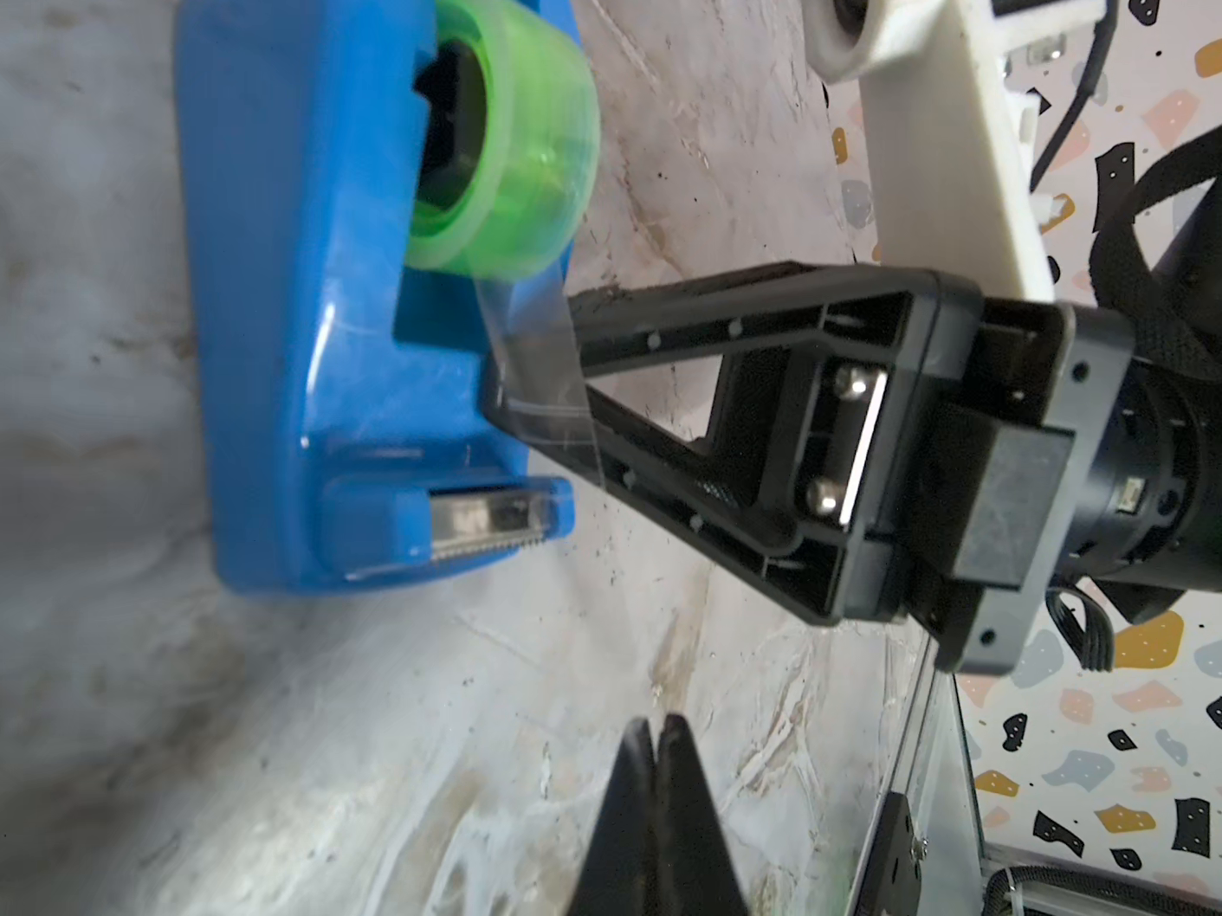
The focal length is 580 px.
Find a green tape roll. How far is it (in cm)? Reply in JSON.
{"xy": [496, 225], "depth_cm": 8.7}
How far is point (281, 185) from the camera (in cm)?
8.2
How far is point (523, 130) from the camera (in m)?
0.084
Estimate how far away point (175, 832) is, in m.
0.092
